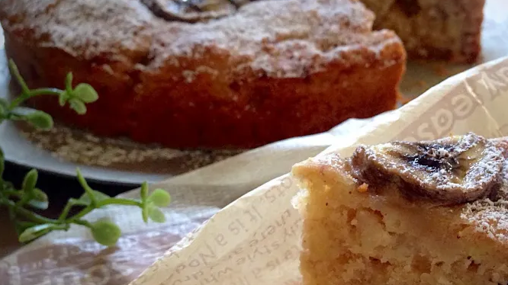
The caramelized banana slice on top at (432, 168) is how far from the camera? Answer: 21.1 cm
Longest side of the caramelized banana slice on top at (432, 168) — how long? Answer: 3.0 cm
